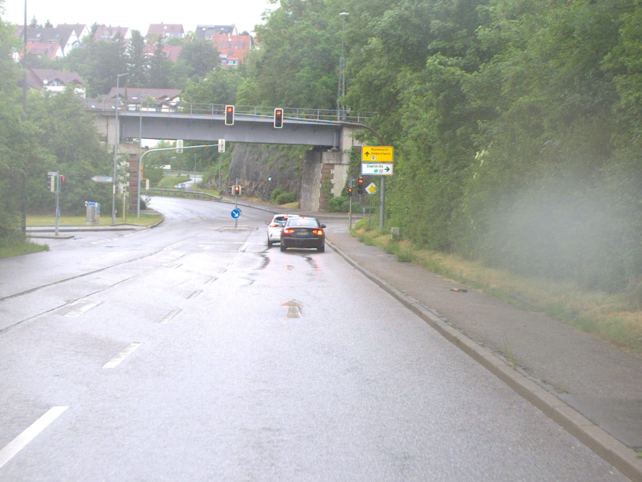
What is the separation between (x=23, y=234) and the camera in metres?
56.0

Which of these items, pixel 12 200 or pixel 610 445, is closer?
pixel 610 445

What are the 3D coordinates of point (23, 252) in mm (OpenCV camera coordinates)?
(-9862, 384, 49009)

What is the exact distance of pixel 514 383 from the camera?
13.3 meters

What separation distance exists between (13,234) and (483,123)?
57.7 feet

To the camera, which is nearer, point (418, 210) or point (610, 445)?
point (610, 445)

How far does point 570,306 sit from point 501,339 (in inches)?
256

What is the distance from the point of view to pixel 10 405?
454 inches

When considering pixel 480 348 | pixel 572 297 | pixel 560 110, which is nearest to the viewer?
pixel 480 348

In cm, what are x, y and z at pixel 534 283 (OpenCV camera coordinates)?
(425, 84, 2955)

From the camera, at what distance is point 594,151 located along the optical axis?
28927 mm

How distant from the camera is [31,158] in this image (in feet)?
176

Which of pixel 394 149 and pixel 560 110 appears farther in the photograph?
pixel 394 149

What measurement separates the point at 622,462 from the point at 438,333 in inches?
387

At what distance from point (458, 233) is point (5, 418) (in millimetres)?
38517

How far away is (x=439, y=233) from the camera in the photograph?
53.7 metres

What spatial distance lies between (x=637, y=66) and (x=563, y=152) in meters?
4.12

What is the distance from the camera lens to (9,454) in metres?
9.34

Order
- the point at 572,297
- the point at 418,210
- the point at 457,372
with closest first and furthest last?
the point at 457,372, the point at 572,297, the point at 418,210

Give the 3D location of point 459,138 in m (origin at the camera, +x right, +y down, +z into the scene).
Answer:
(4.52, -3.33, 48.48)

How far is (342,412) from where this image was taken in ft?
37.2

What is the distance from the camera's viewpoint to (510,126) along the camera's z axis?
39.1 metres

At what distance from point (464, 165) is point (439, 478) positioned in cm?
3899
